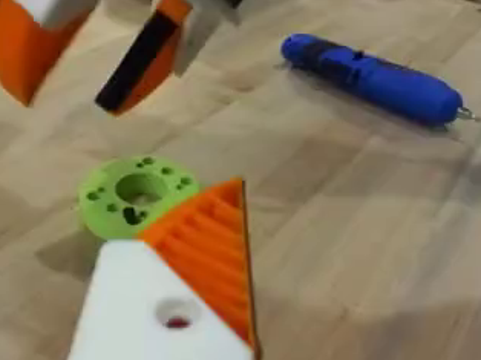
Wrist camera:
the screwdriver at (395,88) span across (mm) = 43
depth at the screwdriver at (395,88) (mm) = 563
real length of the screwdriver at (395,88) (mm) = 227
